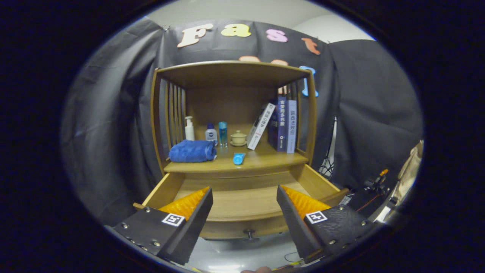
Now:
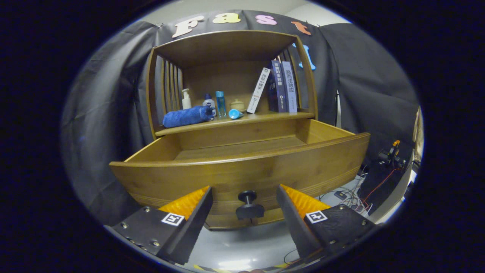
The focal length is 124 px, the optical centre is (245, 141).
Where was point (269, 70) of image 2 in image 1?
[273, 107]
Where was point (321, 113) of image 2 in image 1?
[317, 143]
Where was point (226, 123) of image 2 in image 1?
[230, 169]
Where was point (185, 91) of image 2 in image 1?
[188, 118]
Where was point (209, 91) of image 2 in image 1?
[211, 117]
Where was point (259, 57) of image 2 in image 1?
[265, 86]
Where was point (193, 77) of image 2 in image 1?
[196, 100]
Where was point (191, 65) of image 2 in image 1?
[195, 86]
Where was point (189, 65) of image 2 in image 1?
[193, 87]
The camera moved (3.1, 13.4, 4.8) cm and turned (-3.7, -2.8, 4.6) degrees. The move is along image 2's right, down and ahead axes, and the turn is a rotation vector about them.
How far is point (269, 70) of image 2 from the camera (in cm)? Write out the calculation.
In image 1: (273, 107)
Lens distortion: too large to triangulate
Depth ≈ 44.5 cm
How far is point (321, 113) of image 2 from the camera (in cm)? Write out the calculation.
In image 1: (317, 143)
Lens distortion: too large to triangulate
Depth ≈ 79.2 cm
